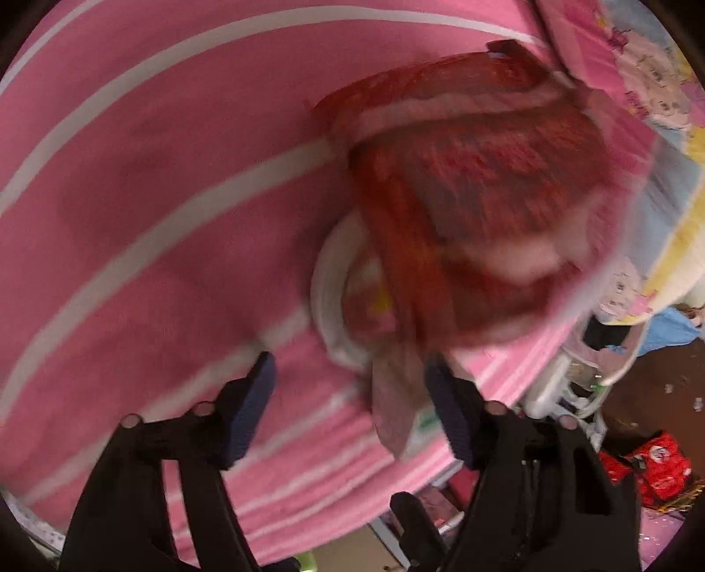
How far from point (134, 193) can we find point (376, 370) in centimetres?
14.3

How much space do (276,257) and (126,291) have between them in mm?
67

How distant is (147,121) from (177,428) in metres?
0.109

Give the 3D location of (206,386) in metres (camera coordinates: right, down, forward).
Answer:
(-0.068, 0.047, 0.111)

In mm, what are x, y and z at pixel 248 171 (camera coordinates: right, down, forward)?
(-39, -44, 92)

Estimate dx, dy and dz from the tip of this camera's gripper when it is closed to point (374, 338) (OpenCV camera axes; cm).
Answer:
(1.3, -0.8, 1.4)

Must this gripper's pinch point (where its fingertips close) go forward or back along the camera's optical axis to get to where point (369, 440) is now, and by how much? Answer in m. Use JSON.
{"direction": "forward", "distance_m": 0.060}

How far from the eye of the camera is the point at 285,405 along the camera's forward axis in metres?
0.138

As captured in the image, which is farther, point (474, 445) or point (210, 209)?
point (210, 209)

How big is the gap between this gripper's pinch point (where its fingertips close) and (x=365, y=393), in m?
0.050

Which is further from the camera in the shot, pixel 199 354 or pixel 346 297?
pixel 346 297

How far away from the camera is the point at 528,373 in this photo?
360mm

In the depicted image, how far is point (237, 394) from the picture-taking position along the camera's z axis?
88 millimetres

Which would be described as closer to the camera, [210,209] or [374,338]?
[210,209]

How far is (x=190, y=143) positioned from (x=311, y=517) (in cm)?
31.5

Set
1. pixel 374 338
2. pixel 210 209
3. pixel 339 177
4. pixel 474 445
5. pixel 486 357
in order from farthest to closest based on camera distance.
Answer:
pixel 486 357 → pixel 374 338 → pixel 339 177 → pixel 210 209 → pixel 474 445

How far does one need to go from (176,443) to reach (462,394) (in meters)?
0.098

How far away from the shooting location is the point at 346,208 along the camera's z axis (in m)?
0.118

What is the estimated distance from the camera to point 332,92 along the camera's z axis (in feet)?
0.312

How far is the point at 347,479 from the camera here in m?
0.200

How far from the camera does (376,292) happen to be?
13.5cm

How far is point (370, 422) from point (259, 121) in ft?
0.637

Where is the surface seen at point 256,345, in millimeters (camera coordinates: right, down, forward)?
(-43, 27, 118)

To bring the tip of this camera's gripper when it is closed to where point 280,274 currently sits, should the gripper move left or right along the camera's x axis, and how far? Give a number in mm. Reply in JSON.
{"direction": "left", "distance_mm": 30}

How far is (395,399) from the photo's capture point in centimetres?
13.1

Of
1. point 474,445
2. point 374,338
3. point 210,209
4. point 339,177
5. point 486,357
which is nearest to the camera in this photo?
point 474,445

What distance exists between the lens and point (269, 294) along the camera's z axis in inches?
4.48
